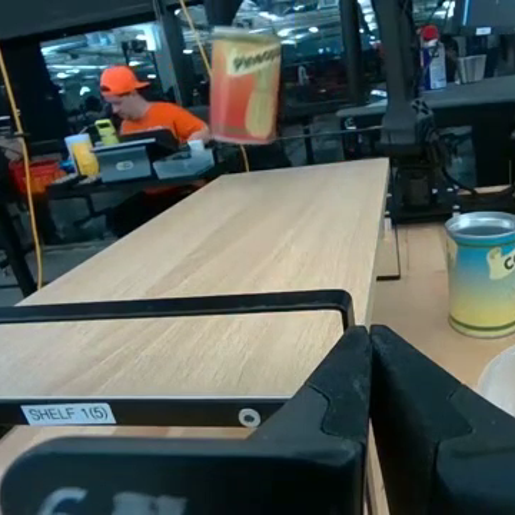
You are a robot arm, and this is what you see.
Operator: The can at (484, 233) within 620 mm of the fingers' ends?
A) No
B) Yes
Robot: B) Yes
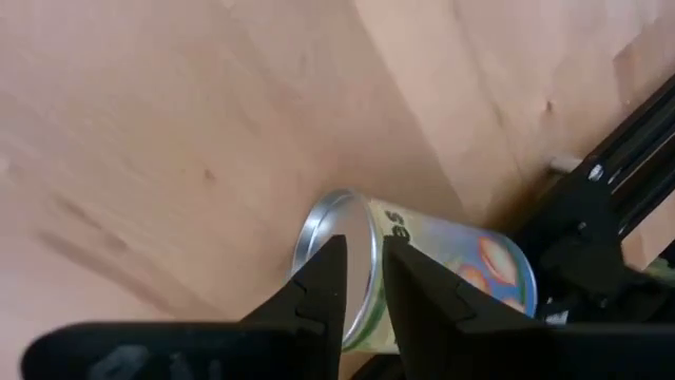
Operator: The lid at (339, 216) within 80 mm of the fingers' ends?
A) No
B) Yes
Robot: B) Yes
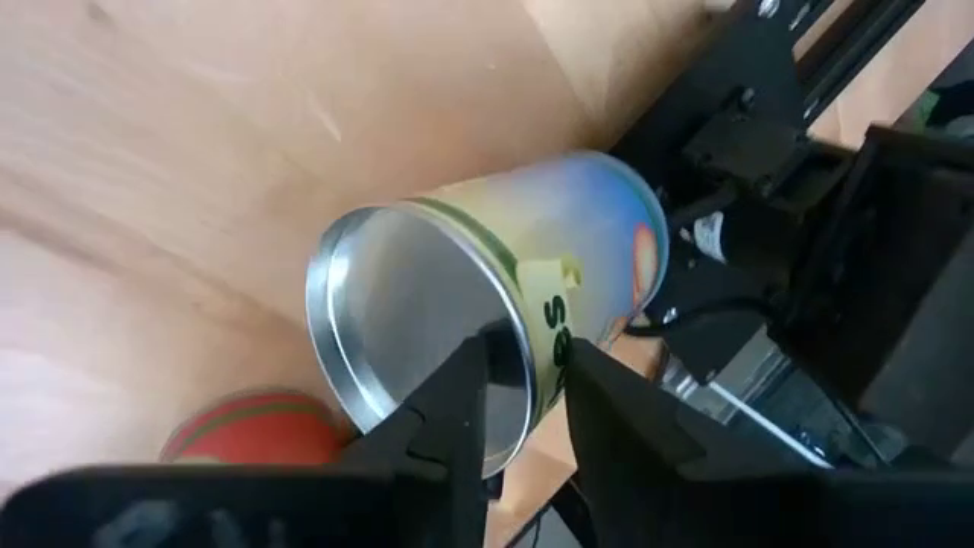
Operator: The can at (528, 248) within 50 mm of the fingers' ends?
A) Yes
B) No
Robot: A) Yes
